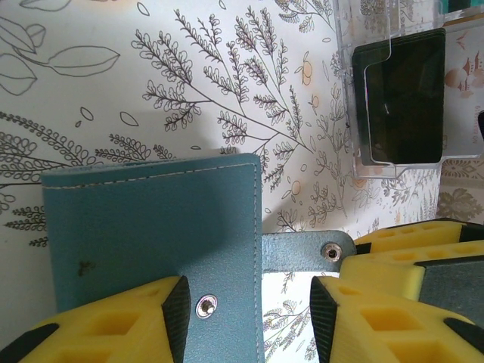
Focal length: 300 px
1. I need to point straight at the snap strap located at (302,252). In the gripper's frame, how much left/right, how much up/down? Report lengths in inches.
Go 1.1 in right and 0.9 in down.
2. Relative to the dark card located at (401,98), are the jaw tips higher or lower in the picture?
The jaw tips are lower in the picture.
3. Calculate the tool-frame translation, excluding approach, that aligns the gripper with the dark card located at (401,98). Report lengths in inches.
Shift 4.1 in right and 1.4 in up.
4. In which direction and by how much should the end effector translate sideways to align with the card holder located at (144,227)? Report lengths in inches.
Something like 1.2 in left.
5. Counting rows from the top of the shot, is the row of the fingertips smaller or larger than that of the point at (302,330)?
The row number is smaller for the fingertips.
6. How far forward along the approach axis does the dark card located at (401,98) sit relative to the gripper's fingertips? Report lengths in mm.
It's 133 mm.
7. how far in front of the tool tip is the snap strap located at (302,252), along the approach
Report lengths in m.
I'd say 0.047 m.
